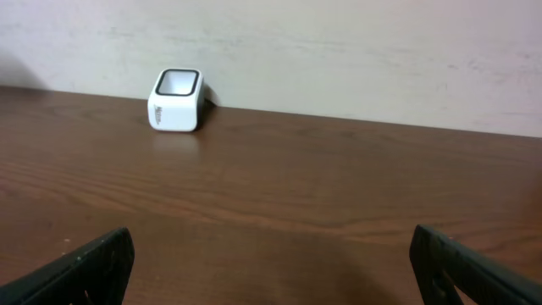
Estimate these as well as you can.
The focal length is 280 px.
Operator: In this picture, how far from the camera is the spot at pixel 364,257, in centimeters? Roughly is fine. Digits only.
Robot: 29
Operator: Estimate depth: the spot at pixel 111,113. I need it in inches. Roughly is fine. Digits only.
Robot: 22
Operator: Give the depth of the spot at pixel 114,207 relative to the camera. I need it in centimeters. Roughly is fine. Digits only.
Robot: 34
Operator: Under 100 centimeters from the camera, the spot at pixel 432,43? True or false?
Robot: True
